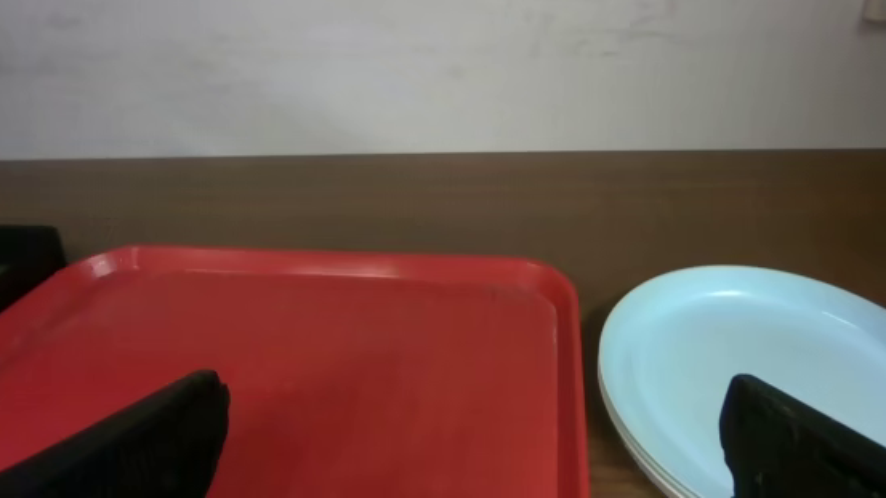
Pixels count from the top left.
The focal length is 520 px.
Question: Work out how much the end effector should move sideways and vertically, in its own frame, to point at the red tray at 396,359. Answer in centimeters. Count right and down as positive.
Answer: -4.9, 15.6

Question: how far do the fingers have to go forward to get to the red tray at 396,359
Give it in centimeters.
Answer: 19.1

